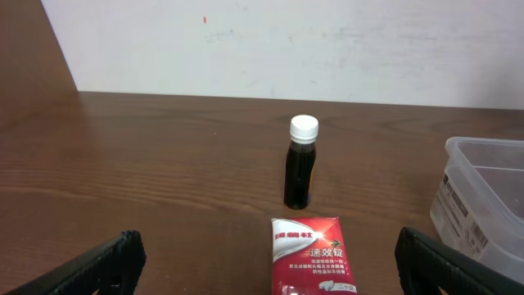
(1) If the camera rolled a half turn around its lens axis, which side of the image would the container at 477,208 be on, right or left?
Solution: left
(2) Would the centre of the photo get closer to the container at 477,208 if the container at 477,208 were nudged slightly rightward?
Solution: no
